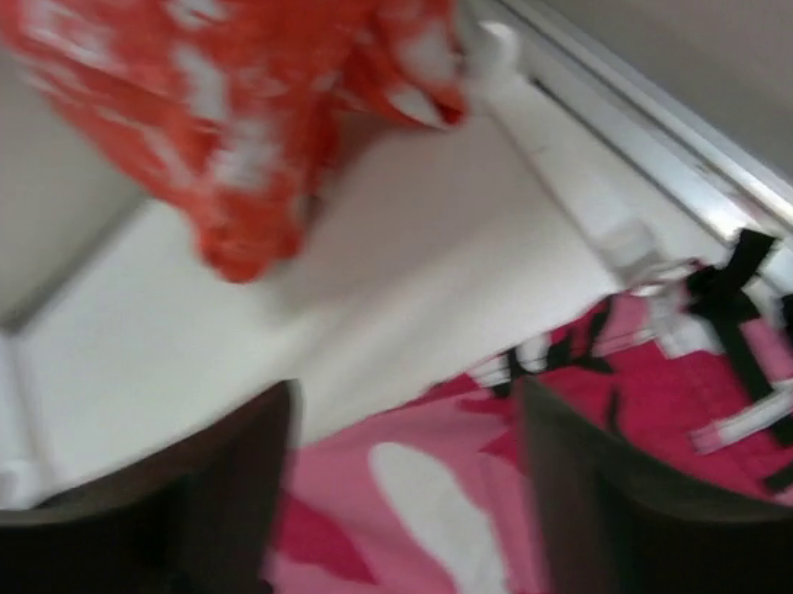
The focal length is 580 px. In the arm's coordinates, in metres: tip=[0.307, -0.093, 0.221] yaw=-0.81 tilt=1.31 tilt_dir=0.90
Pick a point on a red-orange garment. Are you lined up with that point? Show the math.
Red-orange garment: at (208, 73)
Spot straight below the gripper: (588, 477)
Offset right in the picture ≈ -0.110 m
Offset up in the picture ≈ 0.169 m
Picture right, in the arm's axes = (cos(yaw), sin(yaw)) = (cos(-0.81), sin(-0.81)) = (0.689, -0.724)
Picture up, in the arm's axes = (-sin(yaw), cos(yaw)) = (0.724, 0.689)
Move = offset right · picture right + offset up · picture up = -0.110 · (0.689, -0.724) + 0.169 · (0.724, 0.689) = (0.047, 0.196) m
Goal = tip + move = (0.307, -0.093) + (0.047, 0.196) = (0.354, 0.103) m
Distance to move = √(0.047² + 0.196²) = 0.202 m
Lined up (within 0.02 m)? 0.202 ≥ 0.02, so no
